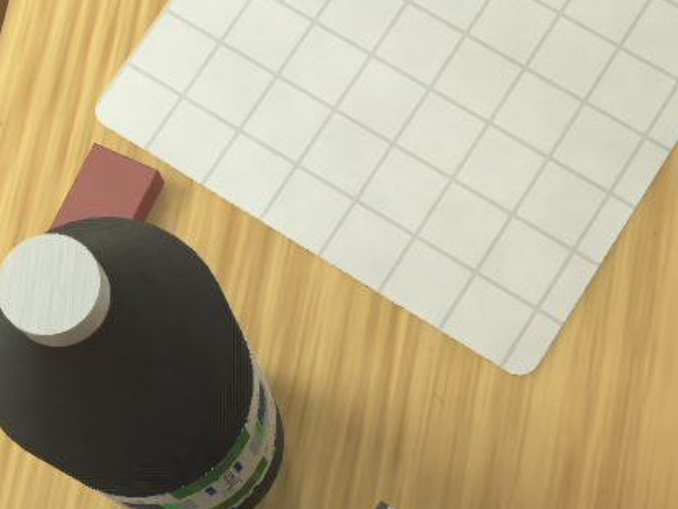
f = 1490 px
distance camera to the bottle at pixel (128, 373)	46 centimetres.
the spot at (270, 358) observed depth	74 centimetres.
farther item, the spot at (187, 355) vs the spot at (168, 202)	The spot at (168, 202).
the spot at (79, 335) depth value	43 centimetres.
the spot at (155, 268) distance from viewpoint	48 centimetres.
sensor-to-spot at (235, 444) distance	57 centimetres.
